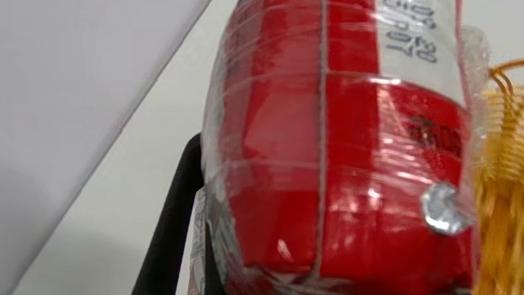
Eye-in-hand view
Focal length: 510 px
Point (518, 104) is 41mm above the table.
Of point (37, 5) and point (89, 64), point (89, 64) is lower.
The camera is 278mm above the table.
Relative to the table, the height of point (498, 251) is 28mm.
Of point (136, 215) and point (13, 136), point (13, 136) is higher.
